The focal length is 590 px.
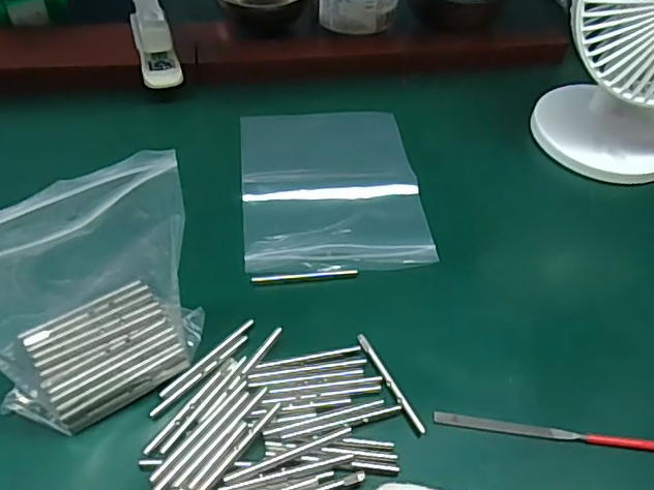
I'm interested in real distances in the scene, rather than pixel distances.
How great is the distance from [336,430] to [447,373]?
89 mm

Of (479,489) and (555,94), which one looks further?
(555,94)

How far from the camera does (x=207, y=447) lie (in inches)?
13.54

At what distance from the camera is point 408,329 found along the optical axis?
0.418 meters

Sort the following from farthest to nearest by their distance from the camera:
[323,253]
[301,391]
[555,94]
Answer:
1. [555,94]
2. [323,253]
3. [301,391]

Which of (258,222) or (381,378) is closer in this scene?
(381,378)

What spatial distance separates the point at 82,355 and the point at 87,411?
3.4cm

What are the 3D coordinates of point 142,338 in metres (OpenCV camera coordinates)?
(-0.115, 0.058, 0.369)

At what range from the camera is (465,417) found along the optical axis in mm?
375

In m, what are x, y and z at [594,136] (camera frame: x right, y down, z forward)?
(0.251, -0.101, 0.555)

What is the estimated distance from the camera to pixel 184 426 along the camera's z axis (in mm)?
357

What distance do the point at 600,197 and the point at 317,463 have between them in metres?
0.348

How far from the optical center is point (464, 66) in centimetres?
64.8

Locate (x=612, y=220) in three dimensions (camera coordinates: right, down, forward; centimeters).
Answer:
(24.4, -2.1, 50.6)

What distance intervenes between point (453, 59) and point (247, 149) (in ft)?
0.890

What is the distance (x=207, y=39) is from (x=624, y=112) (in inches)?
16.95

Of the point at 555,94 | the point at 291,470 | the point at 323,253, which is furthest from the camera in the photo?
the point at 555,94

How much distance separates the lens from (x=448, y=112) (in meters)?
0.605

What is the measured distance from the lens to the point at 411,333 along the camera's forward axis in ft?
1.364

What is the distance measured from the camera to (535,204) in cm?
50.7

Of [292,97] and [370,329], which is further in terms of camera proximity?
[292,97]

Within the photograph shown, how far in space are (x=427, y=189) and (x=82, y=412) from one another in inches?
12.39

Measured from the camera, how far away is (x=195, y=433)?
35.2 cm
